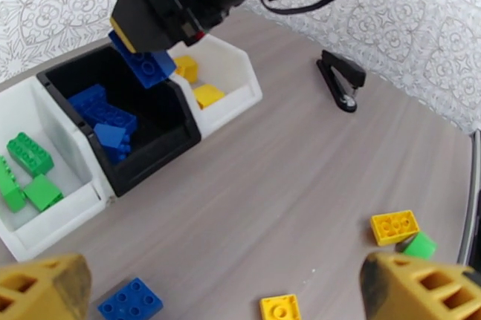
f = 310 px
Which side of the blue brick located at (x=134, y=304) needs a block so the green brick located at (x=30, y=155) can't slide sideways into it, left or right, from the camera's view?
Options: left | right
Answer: left
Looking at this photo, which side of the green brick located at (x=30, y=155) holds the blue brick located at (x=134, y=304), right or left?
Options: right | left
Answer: right
